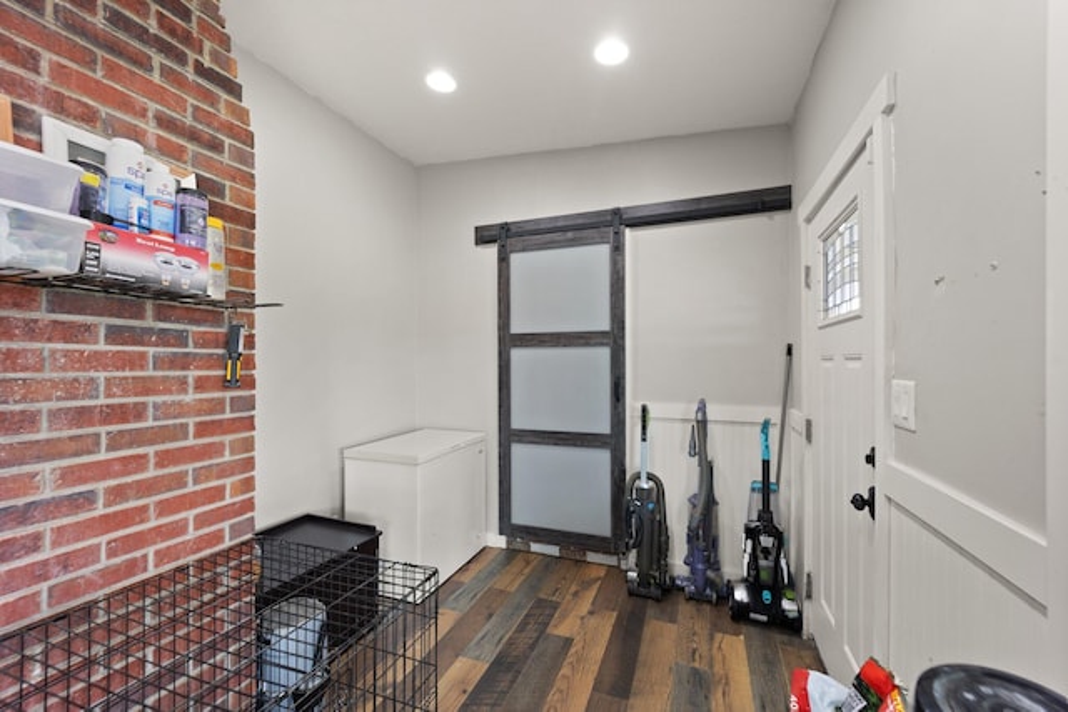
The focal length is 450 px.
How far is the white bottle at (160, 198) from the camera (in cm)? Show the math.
Edge pixels: (160, 162), (158, 234)
True size: about 20.2 cm
Size in the image = sqrt((160 - 158)^2 + (234 - 162)^2) = 72 px
Distance from the camera = focal length * true size / size in the image = 450 * 20.2 / 72 = 126.2 cm
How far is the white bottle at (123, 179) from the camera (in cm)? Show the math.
Edge pixels: (125, 138), (125, 229)
True size: about 23.9 cm
Size in the image = 229 - 138 = 91 px
Distance from the camera = focal length * true size / size in the image = 450 * 23.9 / 91 = 118.2 cm
